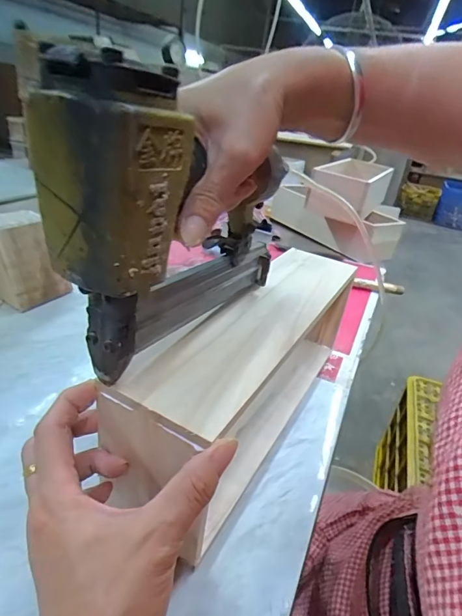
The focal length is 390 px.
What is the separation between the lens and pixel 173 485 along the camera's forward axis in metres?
0.20

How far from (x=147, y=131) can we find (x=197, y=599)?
0.925ft

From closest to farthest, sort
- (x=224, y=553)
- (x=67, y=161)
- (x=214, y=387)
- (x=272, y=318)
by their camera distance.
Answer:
(x=67, y=161) < (x=214, y=387) < (x=224, y=553) < (x=272, y=318)

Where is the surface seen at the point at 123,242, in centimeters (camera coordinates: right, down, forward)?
(-4.9, -3.0, 17.9)

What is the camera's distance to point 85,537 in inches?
7.43

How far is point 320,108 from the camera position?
10.41 inches

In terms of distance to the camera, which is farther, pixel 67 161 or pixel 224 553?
pixel 224 553

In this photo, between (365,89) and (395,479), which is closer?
(365,89)

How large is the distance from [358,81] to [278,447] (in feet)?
1.02

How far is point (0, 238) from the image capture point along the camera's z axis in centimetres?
50.7

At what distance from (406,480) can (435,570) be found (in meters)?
0.90

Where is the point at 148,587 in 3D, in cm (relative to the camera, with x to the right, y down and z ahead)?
(-3.8, 12.8, 18.1)

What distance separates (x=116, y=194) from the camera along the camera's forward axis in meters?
0.17

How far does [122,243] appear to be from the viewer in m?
0.18

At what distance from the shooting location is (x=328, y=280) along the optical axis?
43.3 cm

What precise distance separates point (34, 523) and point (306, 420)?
28.2cm

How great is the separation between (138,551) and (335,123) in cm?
29.0

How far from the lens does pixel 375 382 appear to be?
1694 mm

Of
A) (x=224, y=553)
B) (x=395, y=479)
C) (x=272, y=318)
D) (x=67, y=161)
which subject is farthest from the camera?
(x=395, y=479)

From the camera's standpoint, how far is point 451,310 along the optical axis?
2.35 m

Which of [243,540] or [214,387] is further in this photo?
[243,540]

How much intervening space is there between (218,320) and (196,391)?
0.299ft

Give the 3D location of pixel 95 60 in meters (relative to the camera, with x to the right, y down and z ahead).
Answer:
(-0.052, -0.095, 0.150)
